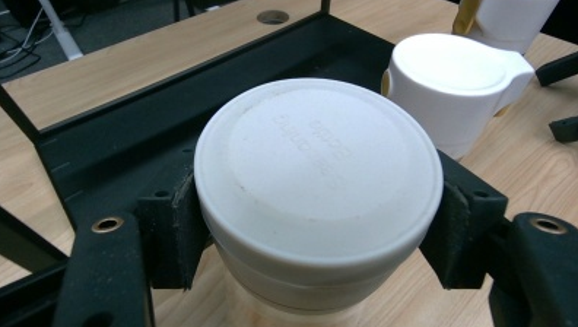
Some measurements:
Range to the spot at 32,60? ~150.3cm
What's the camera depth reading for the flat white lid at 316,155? ~7.5cm
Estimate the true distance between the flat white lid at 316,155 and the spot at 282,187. ~1.2cm
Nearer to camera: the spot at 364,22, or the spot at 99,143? The spot at 99,143
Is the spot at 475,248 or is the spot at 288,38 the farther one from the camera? The spot at 288,38
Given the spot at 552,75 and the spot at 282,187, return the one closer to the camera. The spot at 282,187
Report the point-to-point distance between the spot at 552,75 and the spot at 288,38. ~30.6cm
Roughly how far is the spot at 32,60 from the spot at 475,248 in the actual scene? ~199.7cm
